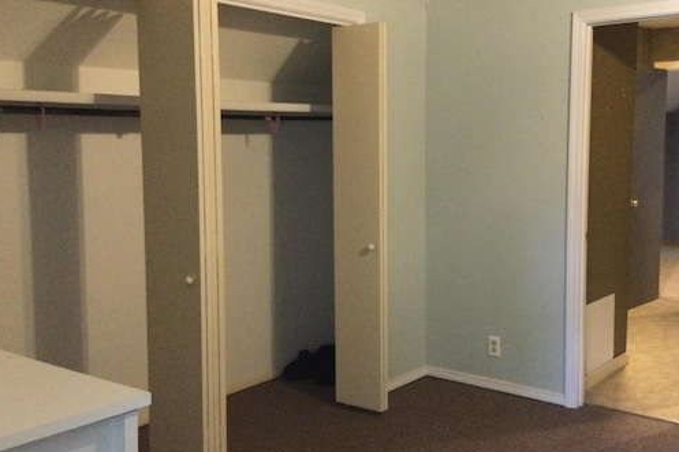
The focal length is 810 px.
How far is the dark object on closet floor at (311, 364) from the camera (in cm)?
452.3
